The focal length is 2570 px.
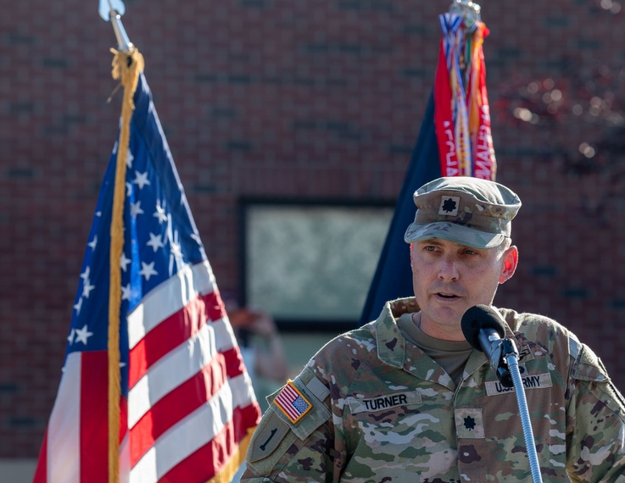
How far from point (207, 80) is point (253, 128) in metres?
0.46

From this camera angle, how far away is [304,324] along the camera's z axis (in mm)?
17822

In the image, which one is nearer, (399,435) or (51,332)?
(399,435)

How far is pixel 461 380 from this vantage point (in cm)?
615

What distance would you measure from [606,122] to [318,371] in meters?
10.2

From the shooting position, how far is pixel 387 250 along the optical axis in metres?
9.72

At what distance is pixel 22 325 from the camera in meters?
17.0

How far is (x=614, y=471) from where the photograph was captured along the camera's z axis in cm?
618

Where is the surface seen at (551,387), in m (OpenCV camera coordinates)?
(0.58, 0.35, 6.20)

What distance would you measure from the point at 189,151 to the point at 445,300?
1149 cm

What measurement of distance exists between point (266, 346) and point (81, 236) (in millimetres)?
1453

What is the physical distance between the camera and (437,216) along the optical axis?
6.21 meters

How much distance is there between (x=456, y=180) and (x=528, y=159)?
39.1 feet

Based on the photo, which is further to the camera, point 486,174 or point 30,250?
point 30,250

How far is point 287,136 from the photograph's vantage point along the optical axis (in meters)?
17.8

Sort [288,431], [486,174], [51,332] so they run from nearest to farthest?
[288,431] → [486,174] → [51,332]

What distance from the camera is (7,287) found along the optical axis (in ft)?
55.9

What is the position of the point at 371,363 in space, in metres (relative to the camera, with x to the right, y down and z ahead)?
(0.14, 0.29, 6.18)

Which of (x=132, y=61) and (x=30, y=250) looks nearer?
(x=132, y=61)

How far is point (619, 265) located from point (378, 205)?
1798 millimetres

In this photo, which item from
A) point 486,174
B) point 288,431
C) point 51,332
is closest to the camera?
point 288,431

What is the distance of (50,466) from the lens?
377 inches

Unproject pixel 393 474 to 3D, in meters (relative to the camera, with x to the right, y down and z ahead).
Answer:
(0.19, 0.54, 5.99)
